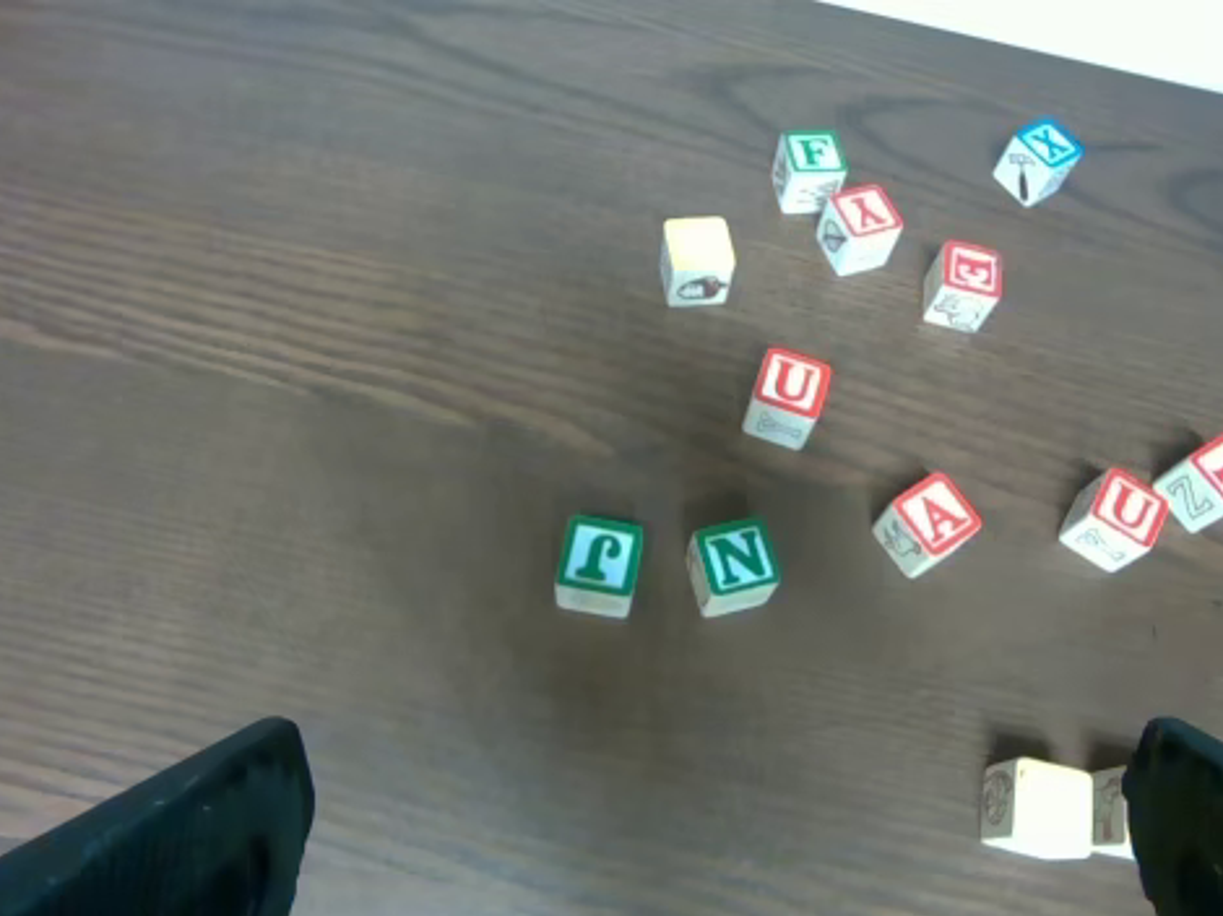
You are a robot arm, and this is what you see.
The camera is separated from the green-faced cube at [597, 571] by 32.6 centimetres.
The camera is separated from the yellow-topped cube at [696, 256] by 40.0 centimetres.
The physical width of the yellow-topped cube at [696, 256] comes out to 3.4 centimetres.
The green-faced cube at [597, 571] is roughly 2.9 centimetres across.
